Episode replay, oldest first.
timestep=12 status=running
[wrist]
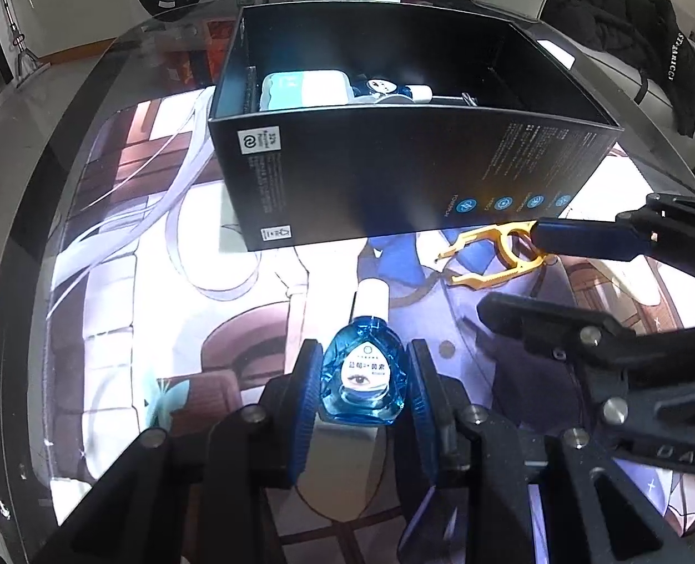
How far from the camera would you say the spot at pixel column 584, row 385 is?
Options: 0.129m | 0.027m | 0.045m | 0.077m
0.077m
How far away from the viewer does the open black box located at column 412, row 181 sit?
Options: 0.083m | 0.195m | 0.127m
0.127m
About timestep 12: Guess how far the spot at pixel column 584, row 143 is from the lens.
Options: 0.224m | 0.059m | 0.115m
0.115m
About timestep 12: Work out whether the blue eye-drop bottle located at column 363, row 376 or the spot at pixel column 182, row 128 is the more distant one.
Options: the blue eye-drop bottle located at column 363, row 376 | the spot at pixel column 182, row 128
the spot at pixel column 182, row 128
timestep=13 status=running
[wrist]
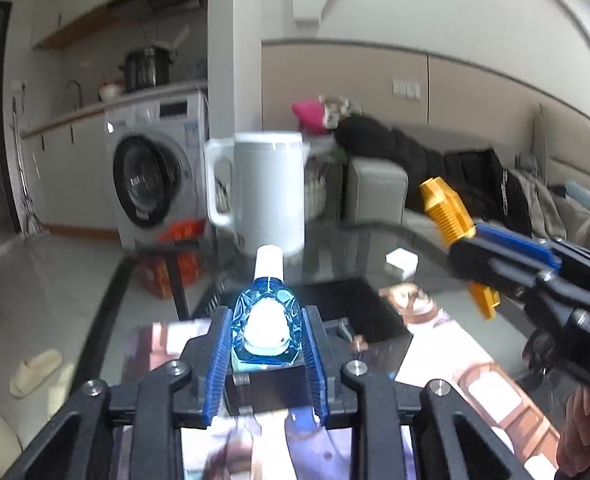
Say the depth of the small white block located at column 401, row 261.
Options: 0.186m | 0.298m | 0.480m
0.480m
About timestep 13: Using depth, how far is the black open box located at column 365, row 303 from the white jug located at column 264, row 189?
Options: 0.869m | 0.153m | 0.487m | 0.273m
0.273m
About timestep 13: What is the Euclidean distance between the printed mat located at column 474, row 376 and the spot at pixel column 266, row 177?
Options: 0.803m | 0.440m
0.440m
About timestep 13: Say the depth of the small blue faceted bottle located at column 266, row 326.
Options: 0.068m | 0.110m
0.110m
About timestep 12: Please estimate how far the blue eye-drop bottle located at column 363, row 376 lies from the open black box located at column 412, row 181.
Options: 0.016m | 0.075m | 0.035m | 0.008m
0.075m
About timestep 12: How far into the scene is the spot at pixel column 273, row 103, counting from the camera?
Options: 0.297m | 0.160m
0.160m
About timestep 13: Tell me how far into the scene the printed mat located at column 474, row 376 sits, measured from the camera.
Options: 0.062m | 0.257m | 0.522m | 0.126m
0.257m
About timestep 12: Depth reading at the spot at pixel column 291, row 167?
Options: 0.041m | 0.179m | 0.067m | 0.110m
0.110m
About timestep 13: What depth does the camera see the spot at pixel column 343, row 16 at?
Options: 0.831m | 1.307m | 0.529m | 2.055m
1.307m
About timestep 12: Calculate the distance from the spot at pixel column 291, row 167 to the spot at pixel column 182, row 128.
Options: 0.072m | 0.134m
0.134m
